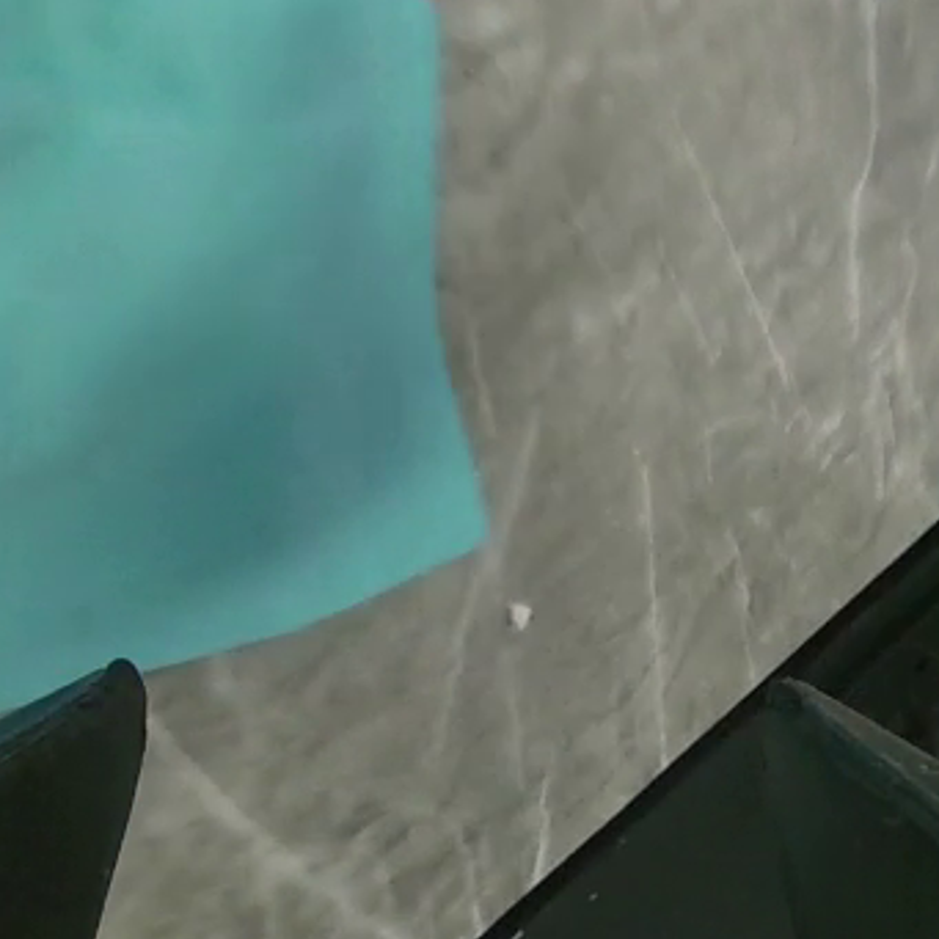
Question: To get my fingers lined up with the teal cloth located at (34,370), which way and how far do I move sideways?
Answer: left 8.9 cm

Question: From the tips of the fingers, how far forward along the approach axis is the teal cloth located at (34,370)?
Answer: 8.9 cm

